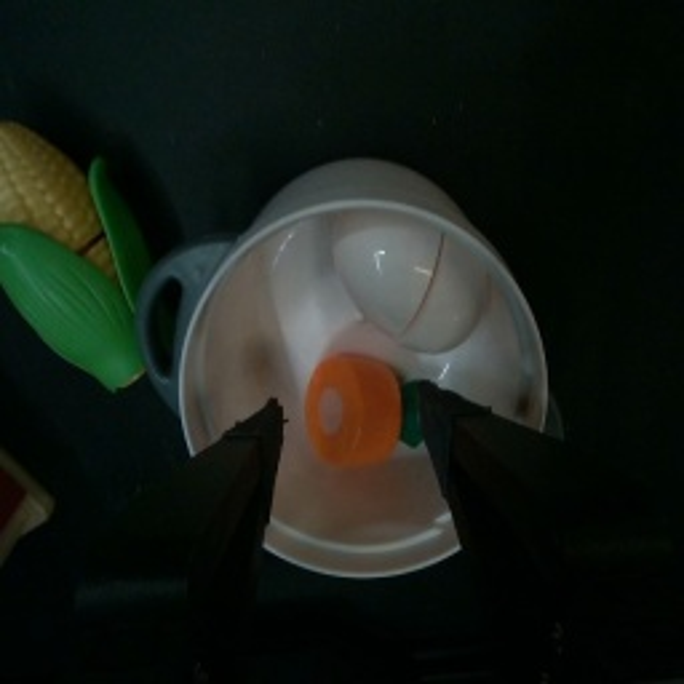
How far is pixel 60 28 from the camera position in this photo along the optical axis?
14.1 cm

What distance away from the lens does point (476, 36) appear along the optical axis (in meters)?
0.135

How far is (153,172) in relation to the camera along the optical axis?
0.161 meters

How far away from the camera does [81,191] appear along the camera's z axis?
143 mm

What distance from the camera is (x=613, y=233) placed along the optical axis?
6.33 inches

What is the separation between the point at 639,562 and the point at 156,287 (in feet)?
0.428

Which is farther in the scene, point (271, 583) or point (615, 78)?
point (271, 583)

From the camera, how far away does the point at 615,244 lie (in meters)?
0.163

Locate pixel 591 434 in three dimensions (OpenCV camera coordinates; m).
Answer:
(0.121, 0.032, 0.202)

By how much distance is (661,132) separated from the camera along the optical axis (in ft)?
0.474

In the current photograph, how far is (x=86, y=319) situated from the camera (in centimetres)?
14.4

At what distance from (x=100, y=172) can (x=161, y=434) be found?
0.360 ft

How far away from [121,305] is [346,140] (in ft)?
0.301

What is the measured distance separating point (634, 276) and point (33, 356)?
0.272m

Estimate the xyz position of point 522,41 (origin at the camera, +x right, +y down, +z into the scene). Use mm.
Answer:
(58, -74, 135)

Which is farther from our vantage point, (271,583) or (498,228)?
(271,583)

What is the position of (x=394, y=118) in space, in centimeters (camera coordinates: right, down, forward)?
(1.8, -6.0, 14.8)

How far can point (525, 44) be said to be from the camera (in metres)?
0.135

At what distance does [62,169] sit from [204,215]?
4.8cm

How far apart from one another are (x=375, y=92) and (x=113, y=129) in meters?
0.097

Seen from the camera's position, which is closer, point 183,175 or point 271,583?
point 183,175
